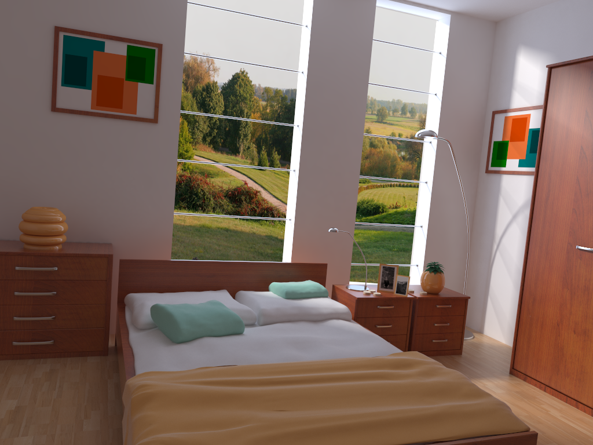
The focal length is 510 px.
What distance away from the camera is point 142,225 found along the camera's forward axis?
3.47 meters

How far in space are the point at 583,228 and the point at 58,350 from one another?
3102mm

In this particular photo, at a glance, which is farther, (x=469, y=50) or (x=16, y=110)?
(x=469, y=50)

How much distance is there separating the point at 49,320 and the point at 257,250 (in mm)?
3160

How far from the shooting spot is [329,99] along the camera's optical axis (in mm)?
3851

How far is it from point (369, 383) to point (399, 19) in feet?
16.2

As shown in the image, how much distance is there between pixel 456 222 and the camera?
439 cm

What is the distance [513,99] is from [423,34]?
2238mm

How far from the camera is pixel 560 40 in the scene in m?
3.69

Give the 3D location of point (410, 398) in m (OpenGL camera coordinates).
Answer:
(0.46, -0.71, -2.06)

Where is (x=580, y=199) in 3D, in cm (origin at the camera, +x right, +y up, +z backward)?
(163, 13, -295)

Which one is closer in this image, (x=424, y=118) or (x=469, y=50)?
(x=469, y=50)

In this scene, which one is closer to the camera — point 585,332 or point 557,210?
point 585,332

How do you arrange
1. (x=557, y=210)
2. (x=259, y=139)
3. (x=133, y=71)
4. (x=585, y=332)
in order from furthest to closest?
(x=259, y=139)
(x=133, y=71)
(x=557, y=210)
(x=585, y=332)

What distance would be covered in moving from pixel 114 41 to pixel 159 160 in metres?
0.79

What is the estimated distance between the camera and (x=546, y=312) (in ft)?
10.3

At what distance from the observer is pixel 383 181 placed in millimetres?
6097

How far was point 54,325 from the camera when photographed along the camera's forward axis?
297 cm

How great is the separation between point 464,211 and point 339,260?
48.2 inches

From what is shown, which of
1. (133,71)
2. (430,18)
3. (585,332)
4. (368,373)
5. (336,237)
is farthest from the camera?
(430,18)

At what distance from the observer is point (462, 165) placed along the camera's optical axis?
14.3 feet

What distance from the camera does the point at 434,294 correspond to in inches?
142

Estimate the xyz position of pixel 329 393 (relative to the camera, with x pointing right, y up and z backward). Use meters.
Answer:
(0.13, -0.67, -2.01)
